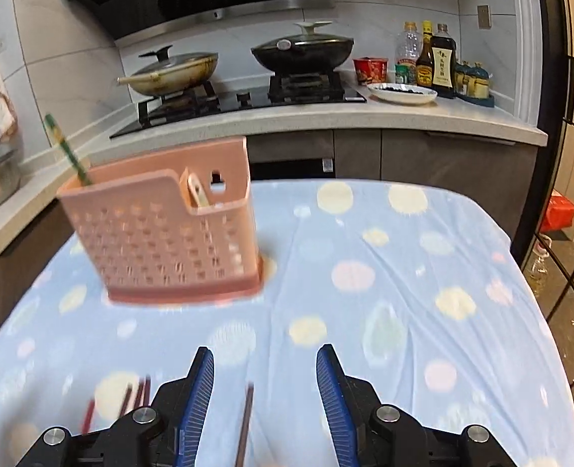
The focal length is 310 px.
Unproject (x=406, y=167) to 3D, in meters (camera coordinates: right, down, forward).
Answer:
(0.311, -0.178, 0.760)

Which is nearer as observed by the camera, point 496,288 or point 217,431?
point 217,431

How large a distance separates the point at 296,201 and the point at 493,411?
356 millimetres

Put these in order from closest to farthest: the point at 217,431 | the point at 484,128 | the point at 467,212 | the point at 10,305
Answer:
the point at 217,431, the point at 467,212, the point at 10,305, the point at 484,128

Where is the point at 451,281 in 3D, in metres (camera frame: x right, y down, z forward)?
(0.181, 0.046, 0.306)

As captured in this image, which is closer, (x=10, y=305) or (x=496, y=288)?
(x=496, y=288)

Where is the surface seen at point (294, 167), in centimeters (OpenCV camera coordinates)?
(2.0, -16.9, 79.0)

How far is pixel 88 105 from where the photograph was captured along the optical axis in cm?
90.9

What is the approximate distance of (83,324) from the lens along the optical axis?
0.288m

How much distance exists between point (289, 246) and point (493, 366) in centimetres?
26.1

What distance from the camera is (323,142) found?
0.743m

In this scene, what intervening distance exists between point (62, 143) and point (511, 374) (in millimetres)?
496

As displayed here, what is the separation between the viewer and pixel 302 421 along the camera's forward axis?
198 millimetres

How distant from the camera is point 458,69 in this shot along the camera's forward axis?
87.3cm

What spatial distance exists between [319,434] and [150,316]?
0.207 m

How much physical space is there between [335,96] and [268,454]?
2.782 feet

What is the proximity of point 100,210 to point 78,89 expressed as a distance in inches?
37.78

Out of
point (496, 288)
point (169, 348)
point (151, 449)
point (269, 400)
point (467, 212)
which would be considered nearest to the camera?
point (151, 449)

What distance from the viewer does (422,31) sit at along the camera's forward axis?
93.4 centimetres

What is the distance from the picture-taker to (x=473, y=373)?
0.213m

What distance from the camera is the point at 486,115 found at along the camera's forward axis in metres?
0.718

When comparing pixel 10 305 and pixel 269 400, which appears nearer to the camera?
pixel 269 400

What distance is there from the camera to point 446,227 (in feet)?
1.271
